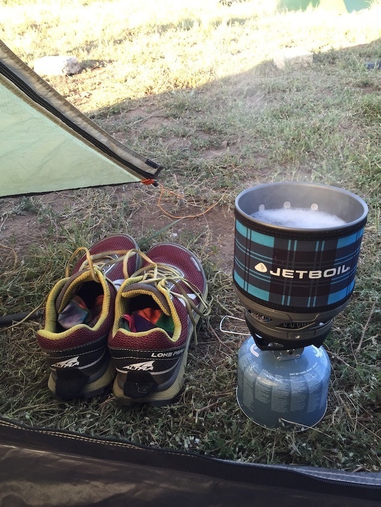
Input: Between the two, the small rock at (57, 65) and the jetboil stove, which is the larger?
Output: the jetboil stove
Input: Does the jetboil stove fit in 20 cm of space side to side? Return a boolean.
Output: true
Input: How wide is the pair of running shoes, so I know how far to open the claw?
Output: 23.7 cm
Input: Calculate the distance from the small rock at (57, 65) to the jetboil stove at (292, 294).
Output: 171.4 cm
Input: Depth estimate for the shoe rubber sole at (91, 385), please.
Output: 82.1 cm
